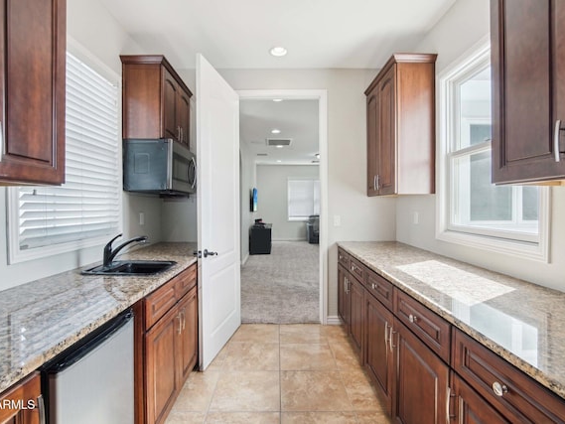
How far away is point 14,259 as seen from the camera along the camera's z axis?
138 cm

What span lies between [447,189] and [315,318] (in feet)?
6.19

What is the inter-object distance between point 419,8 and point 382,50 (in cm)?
59

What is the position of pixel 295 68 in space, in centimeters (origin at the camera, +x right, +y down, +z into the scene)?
(13, -150, 301)

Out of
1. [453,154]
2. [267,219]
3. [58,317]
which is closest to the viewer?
[58,317]

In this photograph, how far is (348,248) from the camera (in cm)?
261

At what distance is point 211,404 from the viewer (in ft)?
6.12

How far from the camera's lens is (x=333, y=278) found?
3091 mm

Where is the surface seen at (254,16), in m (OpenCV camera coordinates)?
(-0.21, -1.49, 2.21)

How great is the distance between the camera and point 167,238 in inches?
121

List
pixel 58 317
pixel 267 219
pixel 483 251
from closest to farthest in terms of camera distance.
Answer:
pixel 58 317
pixel 483 251
pixel 267 219

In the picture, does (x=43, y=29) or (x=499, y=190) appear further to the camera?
(x=499, y=190)

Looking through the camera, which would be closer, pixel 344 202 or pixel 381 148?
pixel 381 148

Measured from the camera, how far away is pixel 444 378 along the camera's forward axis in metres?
1.11

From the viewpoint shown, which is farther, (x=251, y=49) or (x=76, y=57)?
(x=251, y=49)

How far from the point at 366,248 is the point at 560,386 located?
6.42ft

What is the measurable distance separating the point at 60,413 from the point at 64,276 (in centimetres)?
96

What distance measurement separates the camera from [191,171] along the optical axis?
8.84 feet

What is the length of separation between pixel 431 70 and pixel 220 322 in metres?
2.71

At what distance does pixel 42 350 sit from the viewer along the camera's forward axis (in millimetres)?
801

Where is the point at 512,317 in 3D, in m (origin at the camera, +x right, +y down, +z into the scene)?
(0.80, 0.37, 1.02)

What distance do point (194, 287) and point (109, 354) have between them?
40.5 inches

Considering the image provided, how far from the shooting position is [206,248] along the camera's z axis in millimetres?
2206
